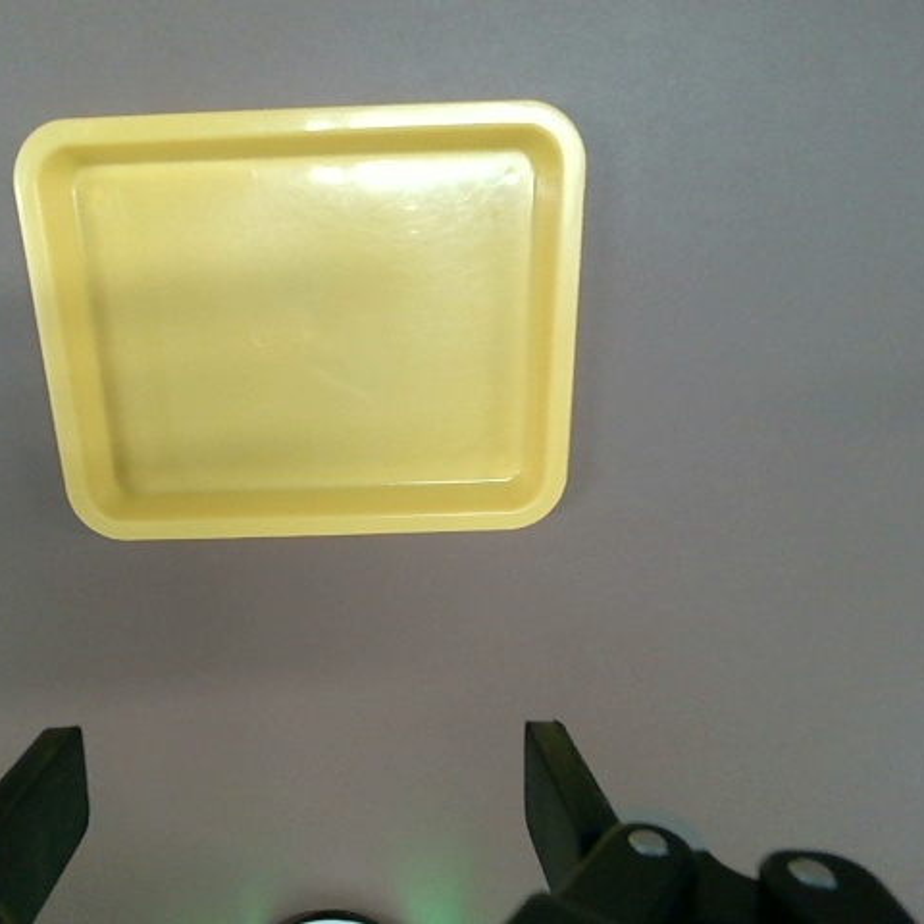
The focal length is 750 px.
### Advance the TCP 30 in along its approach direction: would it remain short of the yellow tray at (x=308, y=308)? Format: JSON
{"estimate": false}

